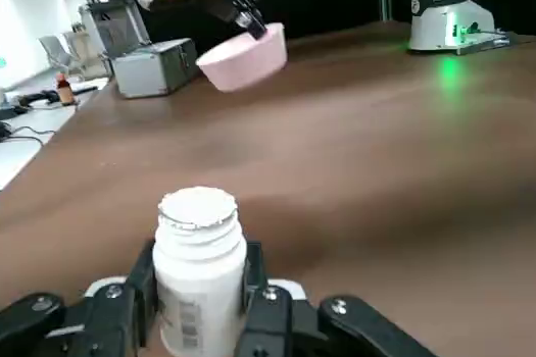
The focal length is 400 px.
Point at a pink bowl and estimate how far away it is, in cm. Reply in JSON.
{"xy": [242, 60], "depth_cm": 45.9}
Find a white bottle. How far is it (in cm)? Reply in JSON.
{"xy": [199, 251], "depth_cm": 12.4}
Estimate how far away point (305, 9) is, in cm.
164.3
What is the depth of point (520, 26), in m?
0.97
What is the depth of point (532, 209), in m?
0.37
